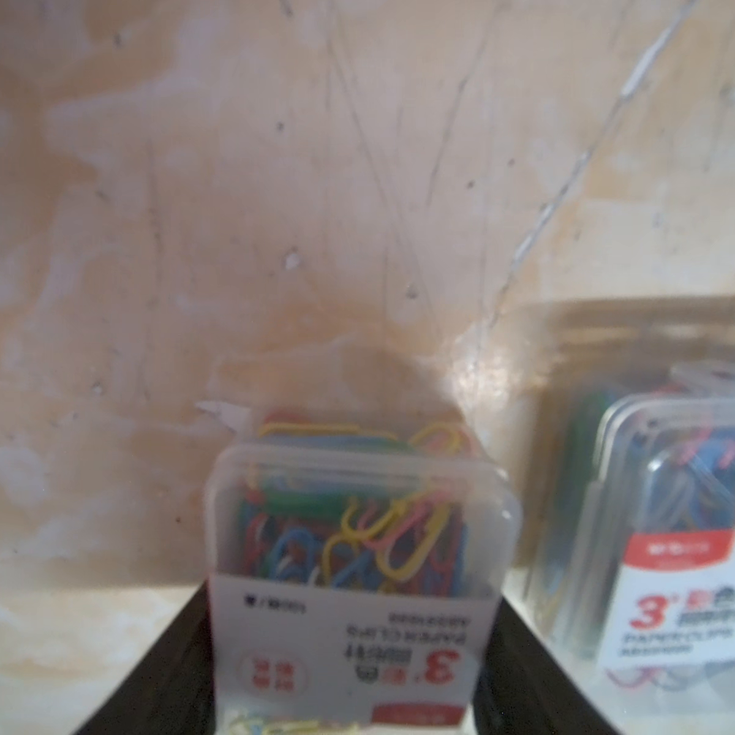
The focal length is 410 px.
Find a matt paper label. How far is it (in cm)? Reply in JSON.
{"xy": [310, 652], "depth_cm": 7.5}
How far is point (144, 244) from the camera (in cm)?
7.3
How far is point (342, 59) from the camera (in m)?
0.064
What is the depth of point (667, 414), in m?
0.071
